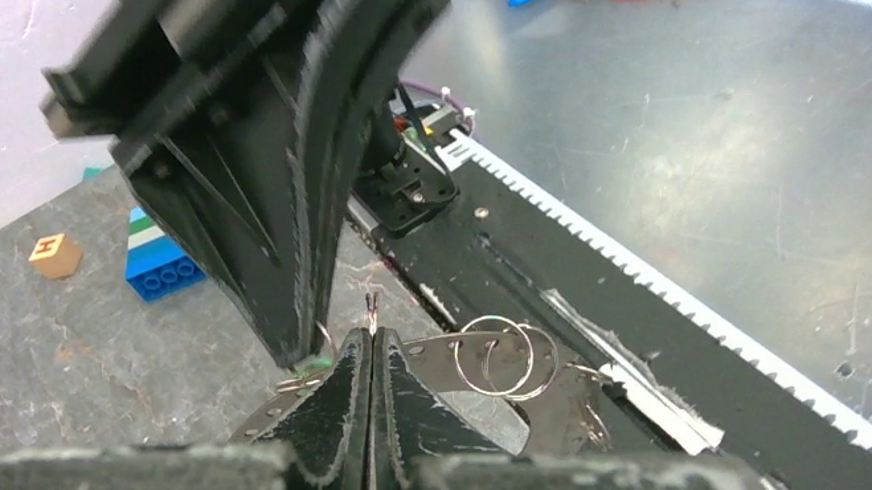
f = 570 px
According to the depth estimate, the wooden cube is 0.542 m from the camera.
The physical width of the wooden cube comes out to 0.045 m.
